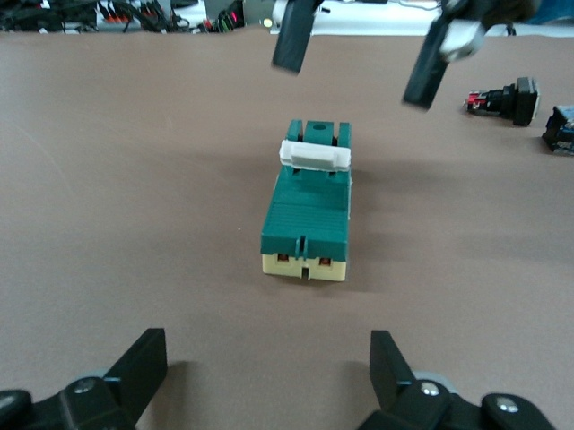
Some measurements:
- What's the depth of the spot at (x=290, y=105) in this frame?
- Looks like 38.6 centimeters.
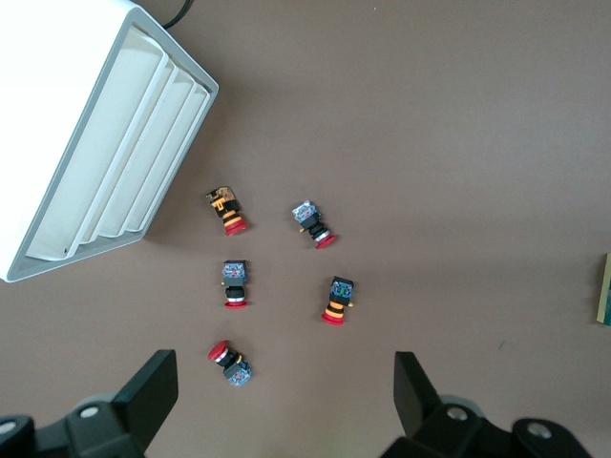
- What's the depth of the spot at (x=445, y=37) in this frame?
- Looks like 57.6 centimeters.
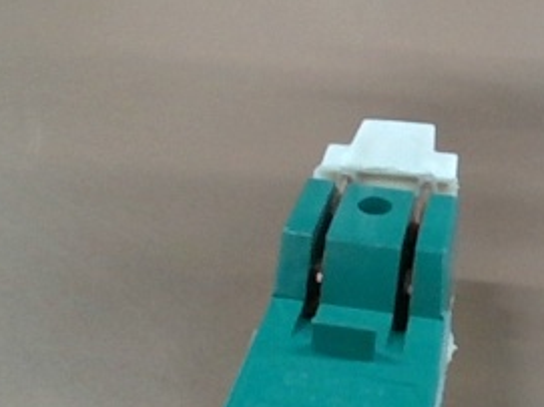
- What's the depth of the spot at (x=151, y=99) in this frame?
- Looks like 37.6 centimeters.
